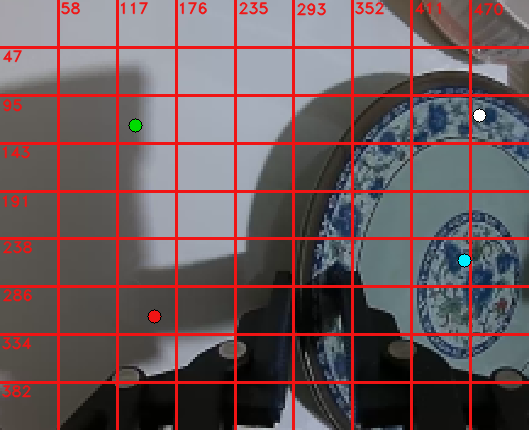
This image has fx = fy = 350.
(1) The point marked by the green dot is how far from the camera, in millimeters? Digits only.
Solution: 140
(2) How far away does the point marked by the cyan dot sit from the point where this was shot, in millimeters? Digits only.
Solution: 146
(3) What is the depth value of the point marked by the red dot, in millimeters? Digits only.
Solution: 128
